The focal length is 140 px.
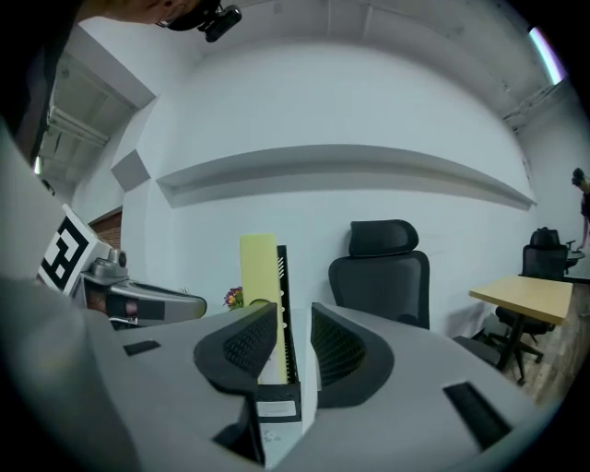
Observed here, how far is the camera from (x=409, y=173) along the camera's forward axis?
682 mm

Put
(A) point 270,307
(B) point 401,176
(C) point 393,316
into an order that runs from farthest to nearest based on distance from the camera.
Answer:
(B) point 401,176, (C) point 393,316, (A) point 270,307

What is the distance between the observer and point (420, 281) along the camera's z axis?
0.539m

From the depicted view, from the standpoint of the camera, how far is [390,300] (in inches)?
21.01

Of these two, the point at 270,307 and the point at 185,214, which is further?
the point at 185,214

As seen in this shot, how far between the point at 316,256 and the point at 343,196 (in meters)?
0.341

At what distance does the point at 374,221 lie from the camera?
1.987ft

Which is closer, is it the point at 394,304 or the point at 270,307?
the point at 270,307

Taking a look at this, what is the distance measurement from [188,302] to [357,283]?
1.929 feet

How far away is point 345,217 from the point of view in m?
0.684

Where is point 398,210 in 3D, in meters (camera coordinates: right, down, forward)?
(0.581, -0.135, 0.671)

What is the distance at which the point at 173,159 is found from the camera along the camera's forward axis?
59.0 cm

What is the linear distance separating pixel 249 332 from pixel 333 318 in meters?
0.053

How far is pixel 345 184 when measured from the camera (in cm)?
69.7

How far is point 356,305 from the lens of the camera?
0.526 meters

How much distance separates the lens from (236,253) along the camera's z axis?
2.278 ft

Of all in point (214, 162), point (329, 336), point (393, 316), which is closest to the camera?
point (329, 336)

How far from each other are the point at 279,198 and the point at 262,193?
0.102m

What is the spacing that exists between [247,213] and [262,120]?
480mm

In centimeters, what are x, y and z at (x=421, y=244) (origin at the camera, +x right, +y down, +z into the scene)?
(73.9, 5.9, 64.7)

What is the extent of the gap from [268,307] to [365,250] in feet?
1.830

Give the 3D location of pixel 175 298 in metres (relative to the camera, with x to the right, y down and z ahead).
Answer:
(-0.128, 0.068, 0.114)

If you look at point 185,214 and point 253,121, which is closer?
point 253,121
